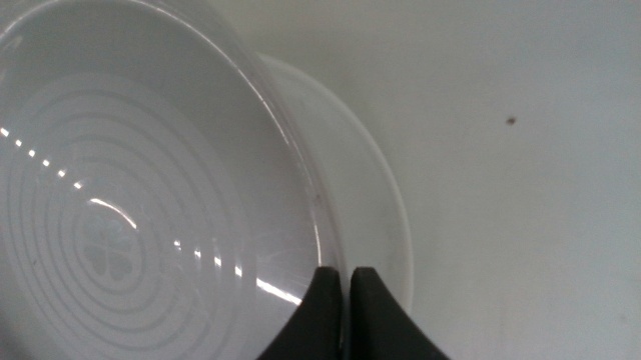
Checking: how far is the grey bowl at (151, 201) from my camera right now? The distance between the lens and the grey bowl at (151, 201) is 145 mm.
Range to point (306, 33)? Measured from the camera, point (306, 33) is 199 mm away.
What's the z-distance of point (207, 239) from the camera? The camera is separated from point (207, 239) by 143 mm.
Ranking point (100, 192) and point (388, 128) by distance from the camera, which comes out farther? From the camera's viewpoint, the farther of point (100, 192) and point (388, 128) is point (388, 128).
